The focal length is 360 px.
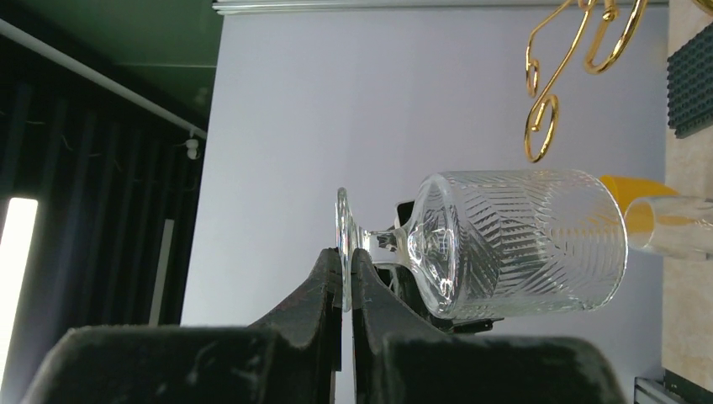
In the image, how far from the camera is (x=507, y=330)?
2.293ft

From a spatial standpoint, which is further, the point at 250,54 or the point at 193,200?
the point at 193,200

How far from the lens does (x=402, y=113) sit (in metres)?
0.782

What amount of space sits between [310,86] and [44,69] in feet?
4.529

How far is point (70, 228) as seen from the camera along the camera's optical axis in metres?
1.709

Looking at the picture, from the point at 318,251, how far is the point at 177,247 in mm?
1975

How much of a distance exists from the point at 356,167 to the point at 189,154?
6.178 ft

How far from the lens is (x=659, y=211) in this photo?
1.223ft

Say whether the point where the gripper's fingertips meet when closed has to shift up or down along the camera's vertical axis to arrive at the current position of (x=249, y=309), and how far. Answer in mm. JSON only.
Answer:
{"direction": "down", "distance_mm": 212}

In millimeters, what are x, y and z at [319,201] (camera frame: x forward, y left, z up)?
(798, 81, 6)

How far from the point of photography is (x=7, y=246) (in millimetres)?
1455

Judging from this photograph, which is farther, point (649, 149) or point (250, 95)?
point (250, 95)

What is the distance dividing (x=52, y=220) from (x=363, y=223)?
1635 mm

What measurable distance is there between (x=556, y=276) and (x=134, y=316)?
2.510 metres

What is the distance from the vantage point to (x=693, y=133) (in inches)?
22.35

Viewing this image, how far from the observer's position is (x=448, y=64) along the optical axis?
0.773m

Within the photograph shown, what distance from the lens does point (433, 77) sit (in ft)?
2.548

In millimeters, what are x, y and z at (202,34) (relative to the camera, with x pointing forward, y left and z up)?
(1319, 566, 622)

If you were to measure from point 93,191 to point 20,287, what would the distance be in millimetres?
515

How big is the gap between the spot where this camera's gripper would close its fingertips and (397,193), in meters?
0.627

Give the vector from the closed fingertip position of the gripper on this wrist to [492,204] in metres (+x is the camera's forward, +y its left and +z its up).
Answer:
(-0.004, -0.058, 0.020)

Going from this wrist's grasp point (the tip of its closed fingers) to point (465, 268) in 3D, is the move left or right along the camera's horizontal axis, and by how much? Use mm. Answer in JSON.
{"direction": "right", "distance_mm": 46}

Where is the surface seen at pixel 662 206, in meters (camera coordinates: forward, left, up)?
(0.375, -0.320, -0.002)

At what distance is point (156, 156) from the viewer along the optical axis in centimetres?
216.3

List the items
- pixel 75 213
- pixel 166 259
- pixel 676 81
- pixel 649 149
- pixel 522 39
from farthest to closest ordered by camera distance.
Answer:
pixel 166 259 > pixel 75 213 > pixel 522 39 > pixel 649 149 > pixel 676 81

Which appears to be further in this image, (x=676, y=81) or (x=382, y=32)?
(x=382, y=32)

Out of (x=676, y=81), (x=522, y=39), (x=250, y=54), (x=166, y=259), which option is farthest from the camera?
(x=166, y=259)
